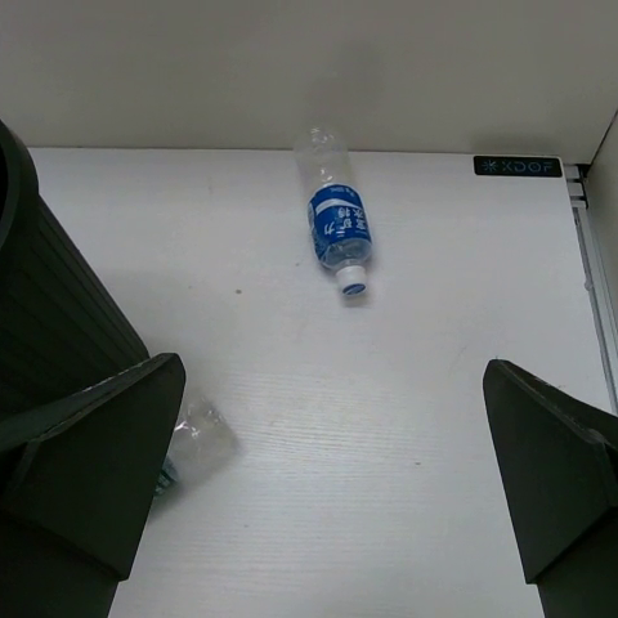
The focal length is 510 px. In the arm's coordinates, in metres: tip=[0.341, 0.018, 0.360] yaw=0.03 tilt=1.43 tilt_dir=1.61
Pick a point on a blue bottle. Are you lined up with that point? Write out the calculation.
Blue bottle: at (337, 231)
Spot straight below the gripper: (360, 535)
Error right in the image ≈ -0.021 m
Error up in the image ≈ 0.287 m
Image right, in the arm's axes = (cos(yaw), sin(yaw)) = (cos(0.03), sin(0.03)) = (1.000, 0.030)
Image up, in the arm's axes = (-sin(yaw), cos(yaw)) = (-0.030, 1.000)
Move = error right × image right + error up × image up = -0.021 × (1.000, 0.030) + 0.287 × (-0.030, 1.000) = (-0.030, 0.286) m
New position = tip + move = (0.341, 0.018) + (-0.030, 0.286) = (0.311, 0.304) m
Length of the move = √((-0.030)² + 0.286²) = 0.288 m
Lined up (within 0.02 m)? 0.288 ≥ 0.02, so no
